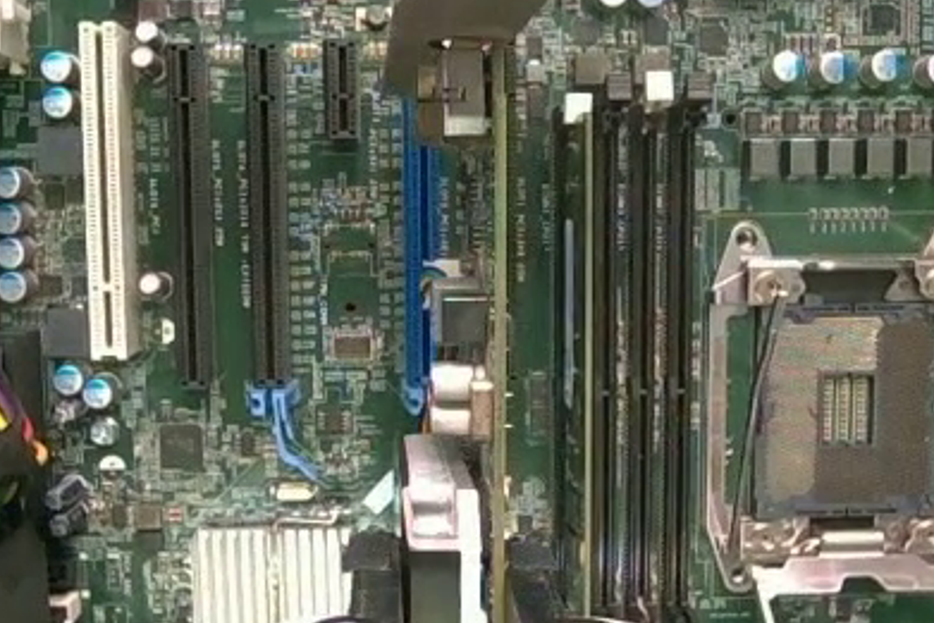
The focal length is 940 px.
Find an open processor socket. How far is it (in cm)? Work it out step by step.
Location: (842, 409)
Edges: (844, 258), (844, 578)
Size in pixels = 578 - 258 = 320 px
Real size ≈ 8.6 cm
Depth = focal length × real size / size in pixels = 940 × 8.6 / 320 = 25.3 cm
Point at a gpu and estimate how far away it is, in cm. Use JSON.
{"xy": [445, 528], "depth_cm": 13.9}
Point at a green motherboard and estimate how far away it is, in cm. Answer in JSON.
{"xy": [306, 242], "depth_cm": 25.3}
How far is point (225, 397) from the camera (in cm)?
25.6
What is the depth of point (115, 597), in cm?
26.0
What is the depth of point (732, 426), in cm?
25.7
